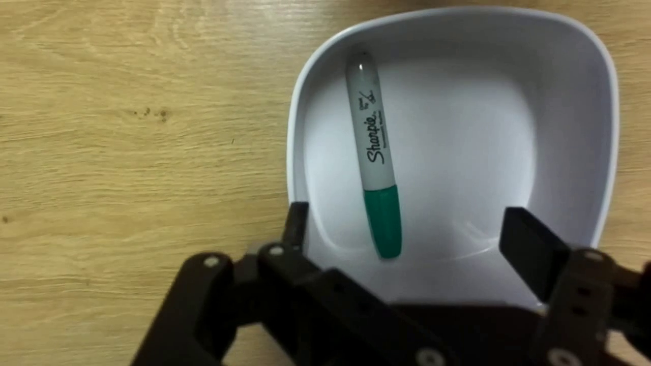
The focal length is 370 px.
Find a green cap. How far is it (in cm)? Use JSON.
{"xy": [380, 200], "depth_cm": 26.3}
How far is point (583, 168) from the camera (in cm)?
22.4
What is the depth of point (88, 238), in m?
0.266
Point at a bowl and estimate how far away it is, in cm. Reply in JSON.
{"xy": [498, 77], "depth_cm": 25.0}
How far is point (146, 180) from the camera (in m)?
0.257
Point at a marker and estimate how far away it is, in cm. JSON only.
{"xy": [362, 79], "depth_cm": 24.0}
